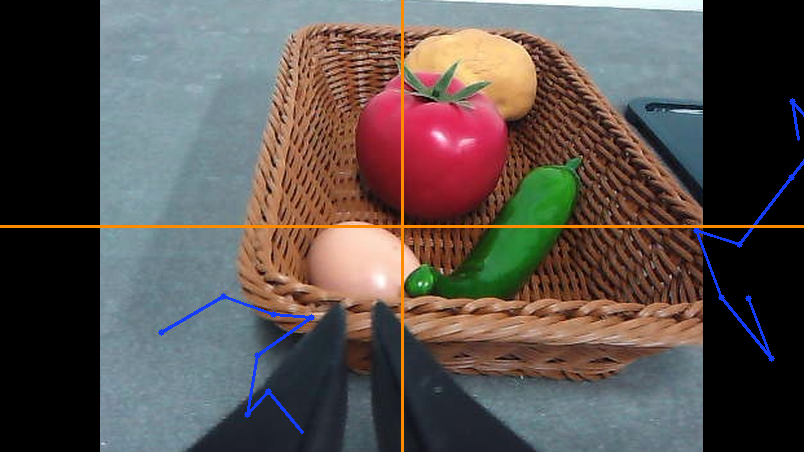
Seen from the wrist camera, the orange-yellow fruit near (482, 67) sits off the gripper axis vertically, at 0.6 centimeters up.
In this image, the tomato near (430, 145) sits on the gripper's right.
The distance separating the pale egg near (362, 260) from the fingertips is 11.7 centimeters.
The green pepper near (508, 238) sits 17.0 centimeters from the gripper's fingertips.
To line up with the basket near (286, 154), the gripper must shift left.
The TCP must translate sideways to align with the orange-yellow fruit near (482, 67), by 7.8 centimeters right.
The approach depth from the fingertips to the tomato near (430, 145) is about 17.3 centimeters.
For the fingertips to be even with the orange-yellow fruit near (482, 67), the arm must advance 27.5 centimeters.
